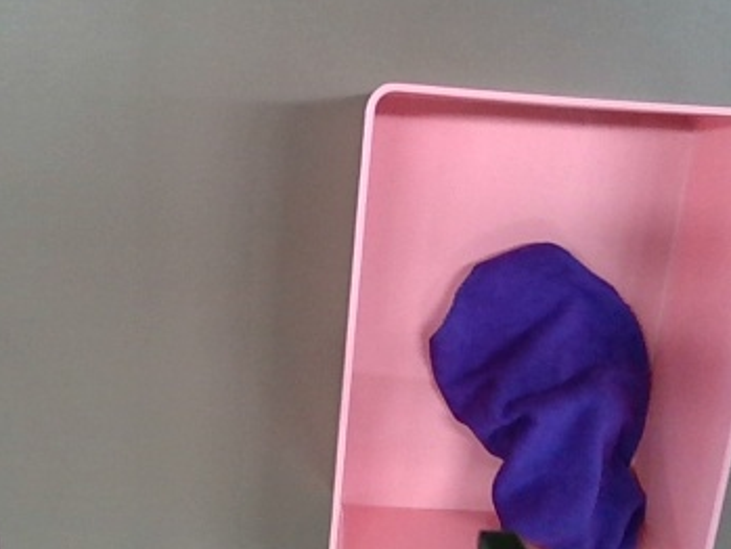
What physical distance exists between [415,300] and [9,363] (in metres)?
0.288

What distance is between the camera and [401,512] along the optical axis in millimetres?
605

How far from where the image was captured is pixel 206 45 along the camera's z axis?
0.509 metres

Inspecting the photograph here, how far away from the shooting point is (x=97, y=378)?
562 millimetres

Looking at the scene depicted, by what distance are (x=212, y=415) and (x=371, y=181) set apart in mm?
203

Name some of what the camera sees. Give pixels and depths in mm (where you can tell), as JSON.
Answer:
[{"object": "bin", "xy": [352, 374]}, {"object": "cloth", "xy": [547, 386], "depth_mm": 568}]

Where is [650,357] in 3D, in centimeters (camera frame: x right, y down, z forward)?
(20.3, 5.9, 59.9)

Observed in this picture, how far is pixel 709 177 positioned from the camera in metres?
0.542

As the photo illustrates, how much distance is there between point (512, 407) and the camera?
22.20 inches

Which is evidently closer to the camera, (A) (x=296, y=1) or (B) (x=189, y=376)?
(A) (x=296, y=1)

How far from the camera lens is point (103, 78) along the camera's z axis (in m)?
0.508

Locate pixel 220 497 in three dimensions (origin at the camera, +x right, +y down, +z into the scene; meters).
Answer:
(-0.107, 0.165, 0.596)

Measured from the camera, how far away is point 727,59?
54.5 cm

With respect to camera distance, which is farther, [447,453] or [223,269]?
[447,453]

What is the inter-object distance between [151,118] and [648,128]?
328 mm

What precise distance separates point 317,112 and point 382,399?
8.19 inches

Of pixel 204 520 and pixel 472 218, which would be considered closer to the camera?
pixel 472 218

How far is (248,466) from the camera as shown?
0.592 meters
